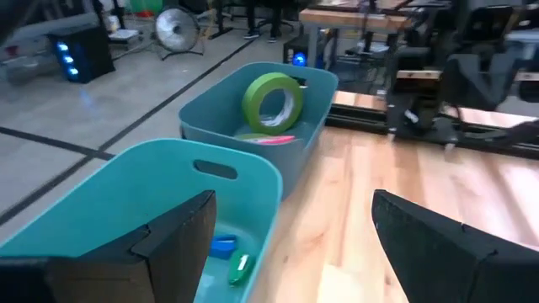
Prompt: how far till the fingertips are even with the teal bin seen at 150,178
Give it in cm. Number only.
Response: 20.8

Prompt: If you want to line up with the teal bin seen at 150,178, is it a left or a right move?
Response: left

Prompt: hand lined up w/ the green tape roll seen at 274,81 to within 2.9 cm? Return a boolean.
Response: true

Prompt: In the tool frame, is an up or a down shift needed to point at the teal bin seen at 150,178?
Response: down

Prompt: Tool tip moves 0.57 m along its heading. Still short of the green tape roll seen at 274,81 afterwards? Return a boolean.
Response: false

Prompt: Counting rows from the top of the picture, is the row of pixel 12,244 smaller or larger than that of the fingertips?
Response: larger

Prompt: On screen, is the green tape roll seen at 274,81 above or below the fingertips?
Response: above

